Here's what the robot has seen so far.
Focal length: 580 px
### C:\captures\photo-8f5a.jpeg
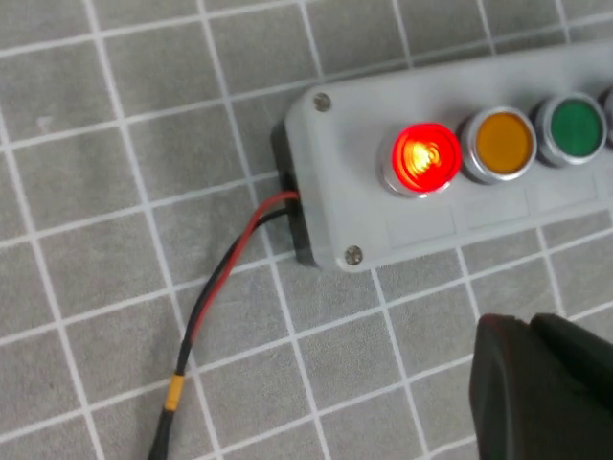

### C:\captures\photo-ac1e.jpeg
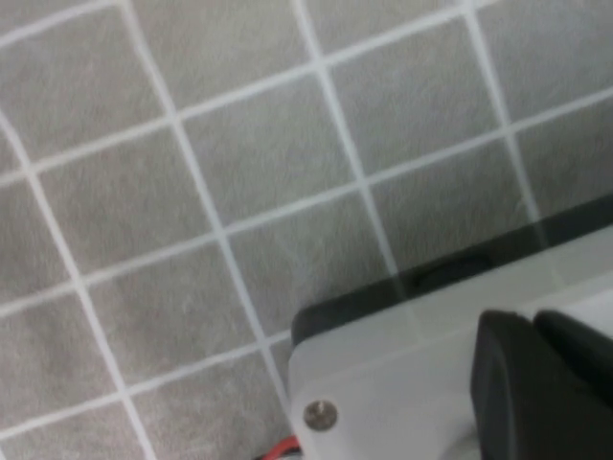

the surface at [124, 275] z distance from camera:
18 centimetres.
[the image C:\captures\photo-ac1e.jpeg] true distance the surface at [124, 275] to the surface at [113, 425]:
5 centimetres.
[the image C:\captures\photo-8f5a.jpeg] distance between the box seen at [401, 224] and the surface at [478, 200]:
3 centimetres.
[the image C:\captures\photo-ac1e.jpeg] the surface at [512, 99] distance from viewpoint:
17 centimetres.
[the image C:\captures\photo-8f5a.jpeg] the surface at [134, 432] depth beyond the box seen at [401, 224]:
4 centimetres.
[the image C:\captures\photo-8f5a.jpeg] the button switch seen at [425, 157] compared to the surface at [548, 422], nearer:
The surface at [548, 422].
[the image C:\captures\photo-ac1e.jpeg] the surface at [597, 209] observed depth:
18 centimetres.
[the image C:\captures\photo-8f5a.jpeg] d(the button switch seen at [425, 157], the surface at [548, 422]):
15 centimetres.
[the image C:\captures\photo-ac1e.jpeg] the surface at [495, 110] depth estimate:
17 centimetres.
